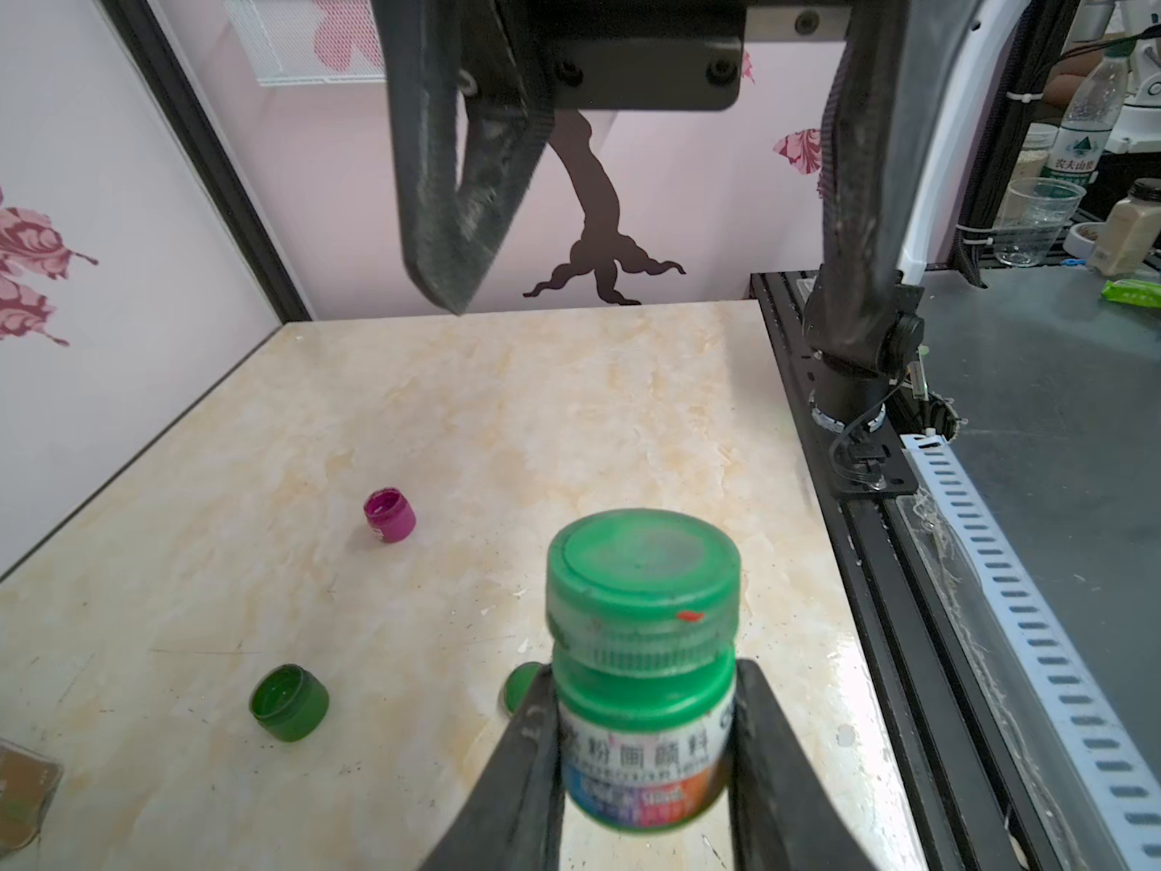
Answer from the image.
> If I put my fingers on the right side of the green cap at (287, 697), from the camera's view, are they between the green cap at (287, 697) and the green paint jar?
yes
> An arm moving in from the image's right side grabs the first object it reaches horizontally. Which is it, the green cap at (287, 697) or the green paint jar?
the green paint jar
> If a cord tied at the lens exactly reached the green cap at (287, 697), would it be too short for the green paint jar?
no
> Does reaching the green paint jar with the camera take a longer move than reaching the green cap at (287, 697)?
no
